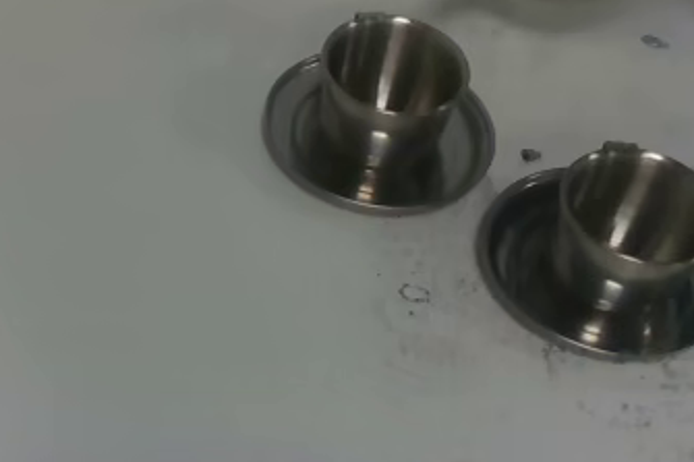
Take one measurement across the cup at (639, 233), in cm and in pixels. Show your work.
Actual size ≈ 5.9 cm
Endpoints: (632, 305), (649, 152)
Apparent size = √((649 - 632)² + (305 - 152)²) = 154 px
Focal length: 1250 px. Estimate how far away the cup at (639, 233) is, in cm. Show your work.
Distance = focal length · actual size / apparent size = 1250 · 5.9 / 154 = 47.9 cm
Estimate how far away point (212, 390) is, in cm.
43.6
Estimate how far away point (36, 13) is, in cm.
55.8
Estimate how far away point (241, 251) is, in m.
0.478
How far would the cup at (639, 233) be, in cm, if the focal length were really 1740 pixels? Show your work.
Distance = focal length · actual size / apparent size = 1740 · 5.9 / 154 = 66.7 cm
